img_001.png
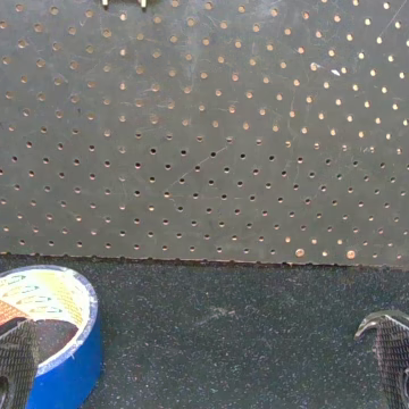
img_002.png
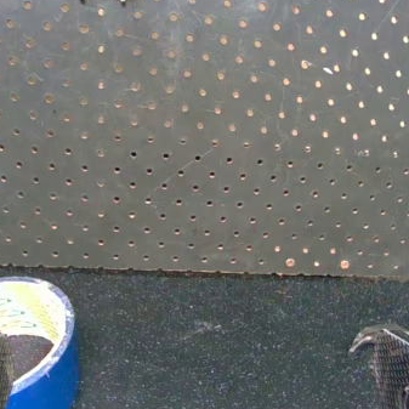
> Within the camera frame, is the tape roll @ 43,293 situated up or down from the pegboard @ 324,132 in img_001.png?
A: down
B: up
A
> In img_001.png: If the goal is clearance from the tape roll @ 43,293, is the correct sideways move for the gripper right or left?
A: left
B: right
B
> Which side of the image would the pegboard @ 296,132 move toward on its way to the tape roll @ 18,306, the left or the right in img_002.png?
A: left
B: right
A
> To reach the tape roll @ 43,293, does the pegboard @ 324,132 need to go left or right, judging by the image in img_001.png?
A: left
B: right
A
